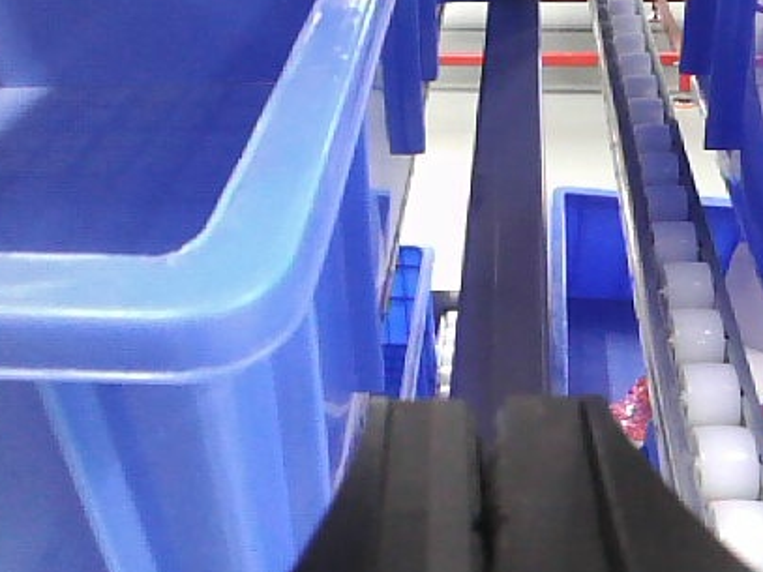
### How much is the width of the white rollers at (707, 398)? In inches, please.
Something like 0.9 in.

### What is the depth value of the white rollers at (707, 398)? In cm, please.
It's 39.5 cm away.

